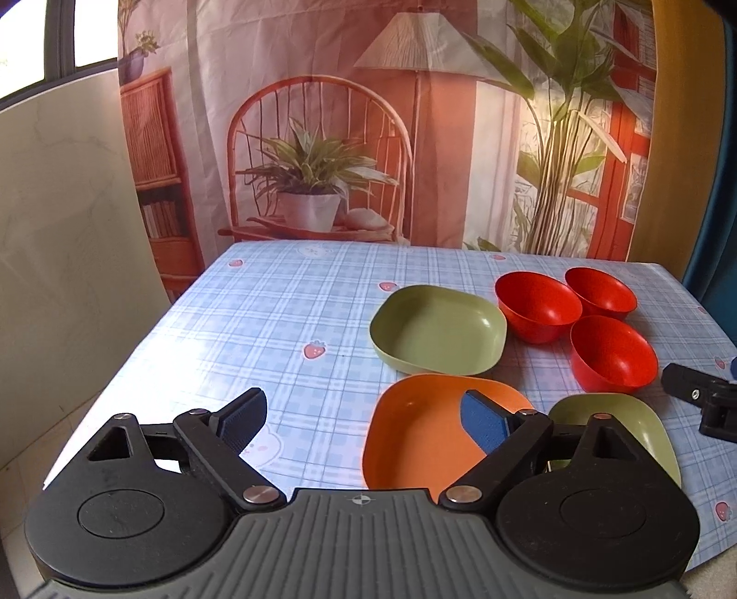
Of the surface at (416, 300) and the surface at (207, 92), the one with the larger depth is the surface at (207, 92).
From the lens, the surface at (382, 184) is about twenty-seven inches away.
The surface at (443, 227) lies at roughly twenty-nine inches from the camera.
The distance from the surface at (541, 126) to the surface at (272, 34) is twenty-three inches.
The distance between the lens and the surface at (272, 34) is twenty inches.
